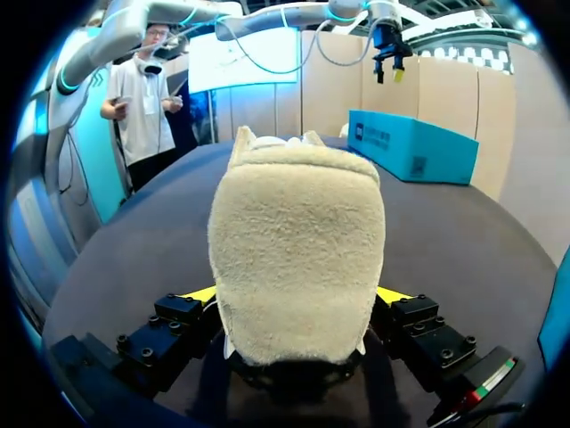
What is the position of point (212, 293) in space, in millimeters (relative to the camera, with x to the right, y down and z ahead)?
(-46, 40, 89)

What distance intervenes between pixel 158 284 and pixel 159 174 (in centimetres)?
47.1

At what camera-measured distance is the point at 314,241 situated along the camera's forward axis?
5.4cm

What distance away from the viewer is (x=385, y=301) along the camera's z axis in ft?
0.260

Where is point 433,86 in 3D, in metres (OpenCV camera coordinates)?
(1.552, -1.516, 1.307)

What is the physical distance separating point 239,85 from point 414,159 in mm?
1696

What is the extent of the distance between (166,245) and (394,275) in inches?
10.13

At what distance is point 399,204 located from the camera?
0.893 feet

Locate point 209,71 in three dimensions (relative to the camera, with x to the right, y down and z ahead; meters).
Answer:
(-0.810, -1.359, 1.185)

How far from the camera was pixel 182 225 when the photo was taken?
0.228 meters

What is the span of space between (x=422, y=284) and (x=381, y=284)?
1.77 inches

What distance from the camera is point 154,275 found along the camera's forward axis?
0.150 meters

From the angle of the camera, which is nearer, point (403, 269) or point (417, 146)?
point (403, 269)

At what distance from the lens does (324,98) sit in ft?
5.364

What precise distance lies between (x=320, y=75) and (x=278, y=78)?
0.456m

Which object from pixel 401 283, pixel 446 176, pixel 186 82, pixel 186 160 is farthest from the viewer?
pixel 186 82

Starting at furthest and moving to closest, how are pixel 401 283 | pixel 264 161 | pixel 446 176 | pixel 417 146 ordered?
pixel 446 176 > pixel 417 146 > pixel 401 283 > pixel 264 161

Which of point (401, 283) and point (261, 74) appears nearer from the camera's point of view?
point (401, 283)

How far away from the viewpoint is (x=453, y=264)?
0.158 m

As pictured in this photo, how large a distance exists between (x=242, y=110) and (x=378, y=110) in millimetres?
1451

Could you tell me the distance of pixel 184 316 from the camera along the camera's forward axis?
61mm

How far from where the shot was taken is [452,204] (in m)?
0.278

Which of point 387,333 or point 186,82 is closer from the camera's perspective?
point 387,333
